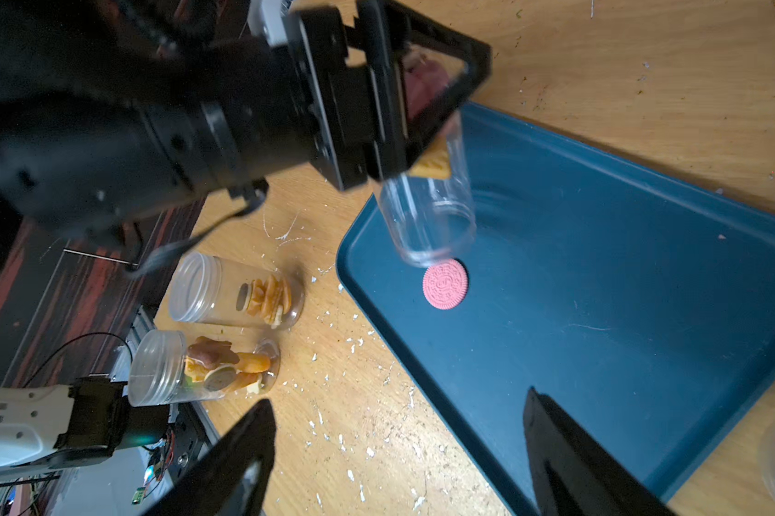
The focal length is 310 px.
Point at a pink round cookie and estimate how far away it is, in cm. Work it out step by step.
Pixel: (446, 283)
Edges: (424, 293), (467, 277)
Apparent size = sqrt((467 - 424)^2 + (293 - 277)^2) = 46 px
Actual size: about 4.2 cm
Distance from the camera = focal length * actual size / apparent size = 310 * 4.2 / 46 = 28.3 cm
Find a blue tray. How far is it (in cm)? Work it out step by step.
Pixel: (645, 301)
Edges: (449, 427), (672, 178)
Apparent size = sqrt((672 - 449)^2 + (427 - 178)^2) = 334 px
Actual size: about 22.0 cm
Distance from the camera = focal length * actual size / apparent size = 310 * 22.0 / 334 = 20.4 cm
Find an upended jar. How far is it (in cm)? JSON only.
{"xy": [223, 291], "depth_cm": 30.6}
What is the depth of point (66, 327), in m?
0.590
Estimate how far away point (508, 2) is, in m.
0.332
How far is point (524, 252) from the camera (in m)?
0.244
